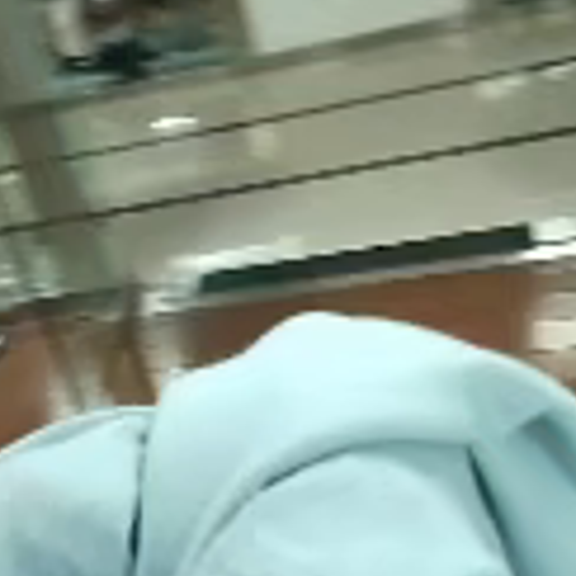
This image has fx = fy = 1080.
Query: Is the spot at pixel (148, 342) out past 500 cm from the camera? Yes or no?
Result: No.
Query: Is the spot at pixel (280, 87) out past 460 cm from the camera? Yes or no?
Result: No.
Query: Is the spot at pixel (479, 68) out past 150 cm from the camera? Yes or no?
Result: Yes.
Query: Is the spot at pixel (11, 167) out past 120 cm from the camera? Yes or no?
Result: Yes.
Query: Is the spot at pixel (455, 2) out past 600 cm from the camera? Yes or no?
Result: No.
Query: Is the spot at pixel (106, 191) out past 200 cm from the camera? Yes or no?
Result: Yes.
